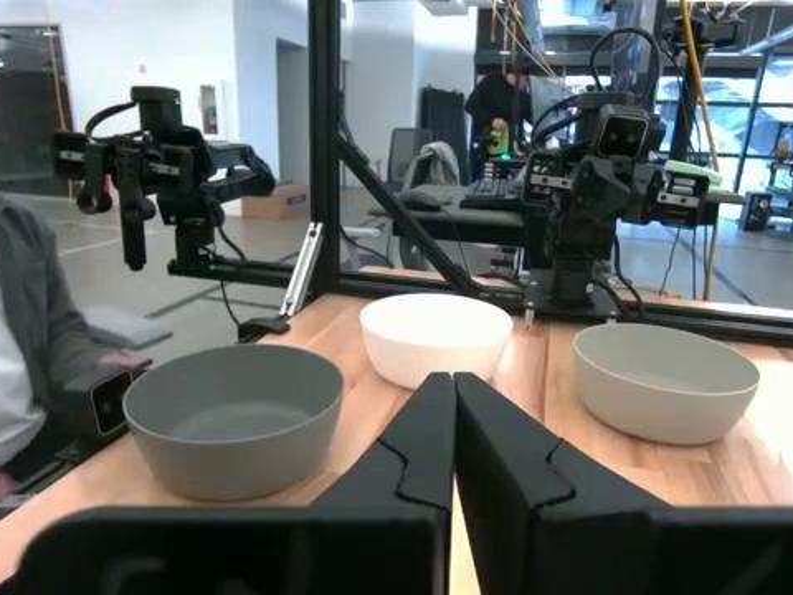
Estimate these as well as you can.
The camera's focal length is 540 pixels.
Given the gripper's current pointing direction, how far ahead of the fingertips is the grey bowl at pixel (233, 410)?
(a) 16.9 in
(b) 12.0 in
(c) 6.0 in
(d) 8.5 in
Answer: (b)
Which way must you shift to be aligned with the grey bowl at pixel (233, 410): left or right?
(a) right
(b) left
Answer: (b)
